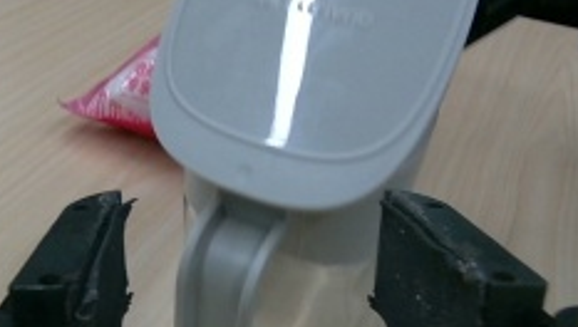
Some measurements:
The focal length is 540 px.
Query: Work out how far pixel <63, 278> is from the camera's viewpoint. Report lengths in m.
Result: About 0.069 meters from the camera.
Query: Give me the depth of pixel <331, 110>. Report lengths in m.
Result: About 0.142 meters from the camera.
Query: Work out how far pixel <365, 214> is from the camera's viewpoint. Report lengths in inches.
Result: Pixel <365, 214> sits about 6.1 inches away.
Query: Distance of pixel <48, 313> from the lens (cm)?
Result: Maybe 6.7 centimeters.
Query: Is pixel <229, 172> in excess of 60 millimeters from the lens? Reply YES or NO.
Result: YES
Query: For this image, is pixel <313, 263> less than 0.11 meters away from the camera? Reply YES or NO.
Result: NO
